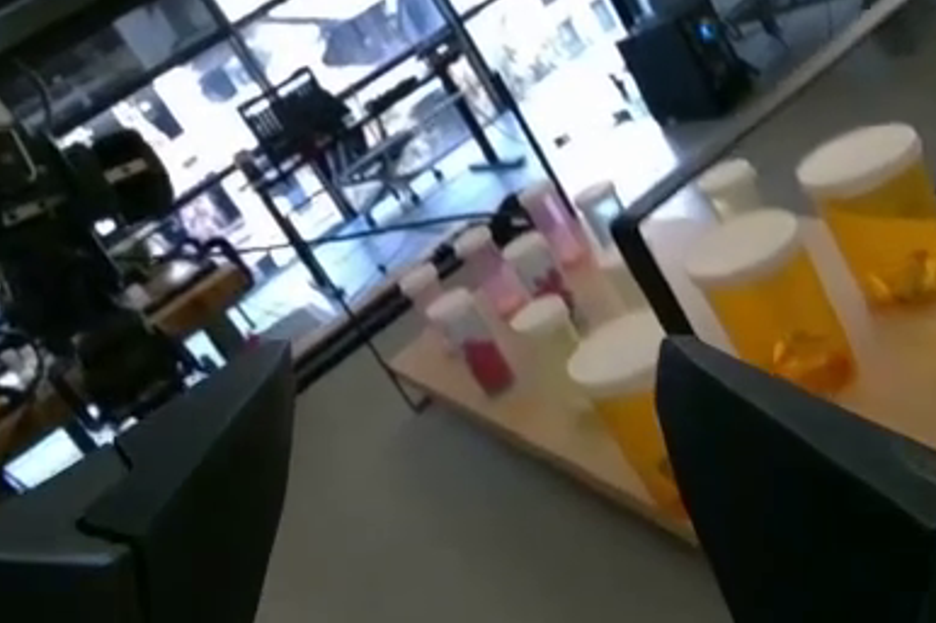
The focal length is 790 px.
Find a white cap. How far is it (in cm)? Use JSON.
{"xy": [874, 151], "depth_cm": 30.9}
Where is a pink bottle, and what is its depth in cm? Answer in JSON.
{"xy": [508, 287], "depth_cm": 38.5}
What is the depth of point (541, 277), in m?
0.373
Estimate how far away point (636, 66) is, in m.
3.326
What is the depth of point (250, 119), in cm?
353.3
